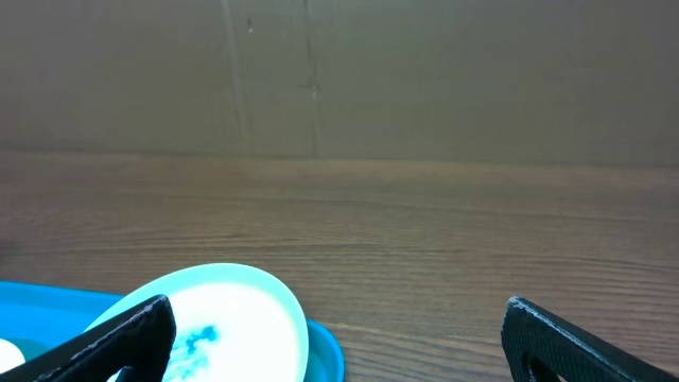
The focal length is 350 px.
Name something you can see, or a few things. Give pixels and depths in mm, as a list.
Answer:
- blue plate (234,319): 290 mm

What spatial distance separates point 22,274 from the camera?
391 millimetres

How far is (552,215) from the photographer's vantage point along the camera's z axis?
1.439 feet

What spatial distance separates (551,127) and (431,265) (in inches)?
13.66

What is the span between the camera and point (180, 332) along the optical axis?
285 mm

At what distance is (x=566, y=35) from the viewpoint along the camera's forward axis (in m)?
0.485

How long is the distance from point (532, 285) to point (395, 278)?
0.132 metres

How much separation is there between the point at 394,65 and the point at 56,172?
0.671 meters

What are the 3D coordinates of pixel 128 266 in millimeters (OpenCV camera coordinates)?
(-239, 89, 393)

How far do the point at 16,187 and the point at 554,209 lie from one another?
87.5cm

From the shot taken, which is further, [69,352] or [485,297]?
[485,297]

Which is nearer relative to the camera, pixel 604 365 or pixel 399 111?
pixel 604 365

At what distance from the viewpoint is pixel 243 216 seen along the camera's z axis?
0.478 m

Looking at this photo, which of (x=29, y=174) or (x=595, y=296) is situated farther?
(x=29, y=174)

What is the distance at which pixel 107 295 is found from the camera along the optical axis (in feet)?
1.086

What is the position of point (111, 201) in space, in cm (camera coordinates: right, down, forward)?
(-35.7, 1.8, 54.3)

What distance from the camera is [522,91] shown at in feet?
1.736

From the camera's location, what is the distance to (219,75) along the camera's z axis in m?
0.621
